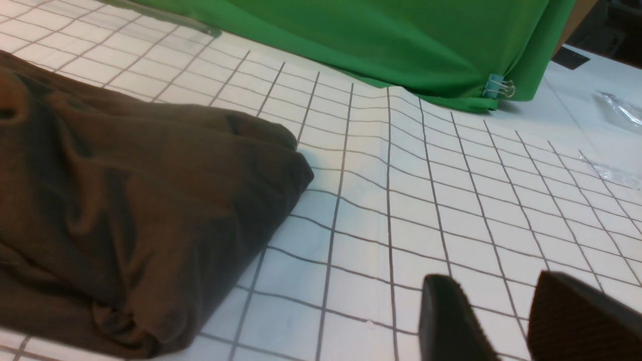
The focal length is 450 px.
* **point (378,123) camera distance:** 51.9 cm.
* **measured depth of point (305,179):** 36.5 cm.
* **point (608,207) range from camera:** 50.9 cm.
